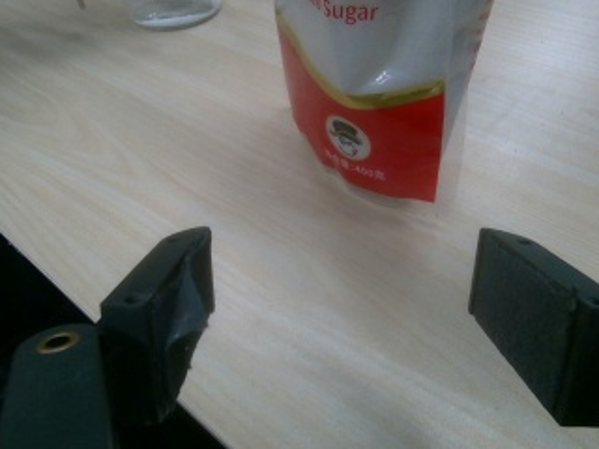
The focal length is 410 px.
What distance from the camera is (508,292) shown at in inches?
3.36

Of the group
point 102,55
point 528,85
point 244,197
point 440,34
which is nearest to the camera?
point 440,34

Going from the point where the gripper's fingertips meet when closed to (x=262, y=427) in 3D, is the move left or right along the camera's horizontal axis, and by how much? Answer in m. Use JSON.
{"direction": "left", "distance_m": 0.022}

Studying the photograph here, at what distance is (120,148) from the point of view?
23.0 centimetres

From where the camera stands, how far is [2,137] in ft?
0.798

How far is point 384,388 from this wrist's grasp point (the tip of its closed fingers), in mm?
57

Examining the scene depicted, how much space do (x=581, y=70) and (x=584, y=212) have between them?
0.132 metres

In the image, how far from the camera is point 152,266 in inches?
3.08

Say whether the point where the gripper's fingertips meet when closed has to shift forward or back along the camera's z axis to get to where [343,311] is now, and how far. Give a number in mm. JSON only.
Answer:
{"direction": "forward", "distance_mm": 43}

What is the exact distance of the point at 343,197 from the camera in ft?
0.640

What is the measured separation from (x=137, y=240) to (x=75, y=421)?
144 mm

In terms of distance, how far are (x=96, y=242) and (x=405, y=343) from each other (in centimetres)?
14.1

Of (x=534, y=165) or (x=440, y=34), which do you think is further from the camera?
(x=534, y=165)

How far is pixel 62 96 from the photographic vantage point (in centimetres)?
27.0

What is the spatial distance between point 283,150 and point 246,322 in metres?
0.102

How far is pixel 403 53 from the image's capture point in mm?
131

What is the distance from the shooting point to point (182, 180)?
0.209m

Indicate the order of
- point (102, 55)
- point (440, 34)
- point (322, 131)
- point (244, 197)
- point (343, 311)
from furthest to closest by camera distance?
point (102, 55) → point (244, 197) → point (322, 131) → point (343, 311) → point (440, 34)

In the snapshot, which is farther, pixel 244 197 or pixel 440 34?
pixel 244 197

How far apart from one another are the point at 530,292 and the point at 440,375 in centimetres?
7.0

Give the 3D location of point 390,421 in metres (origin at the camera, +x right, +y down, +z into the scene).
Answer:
(0.029, 0.063, 0.129)

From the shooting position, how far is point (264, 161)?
21.6cm

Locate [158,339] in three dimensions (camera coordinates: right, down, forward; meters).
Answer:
(-0.023, 0.019, 0.068)

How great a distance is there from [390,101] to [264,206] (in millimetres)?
79

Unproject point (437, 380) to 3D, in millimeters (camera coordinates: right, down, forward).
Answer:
(46, 53, 136)

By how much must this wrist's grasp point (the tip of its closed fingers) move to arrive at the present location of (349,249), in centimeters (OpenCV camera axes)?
(1.1, 0.4, 6.3)

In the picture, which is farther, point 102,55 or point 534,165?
point 102,55
